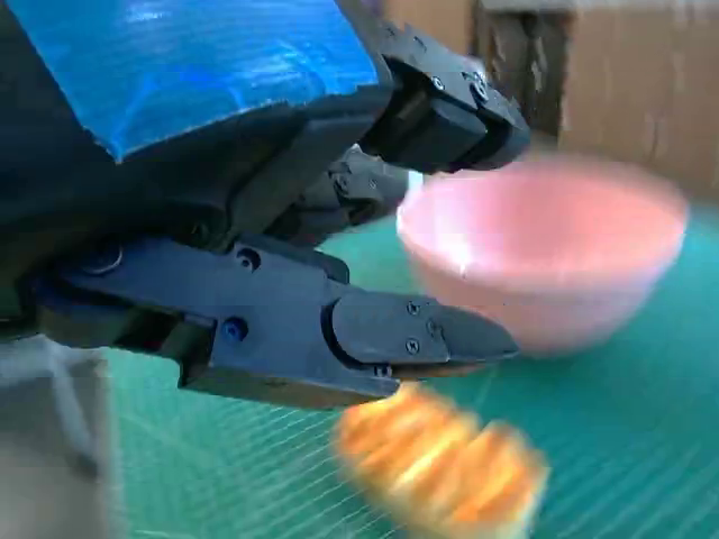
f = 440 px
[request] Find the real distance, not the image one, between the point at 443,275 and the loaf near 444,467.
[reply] 12.0cm
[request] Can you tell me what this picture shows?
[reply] A black robotic hand with blue tape on it reaches over a green surface holding a pink bowl and a blurry orange-and-yellow item that looks like bread.
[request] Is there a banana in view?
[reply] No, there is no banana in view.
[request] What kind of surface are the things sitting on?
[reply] They are sitting on a green surface with fine lines running across it.
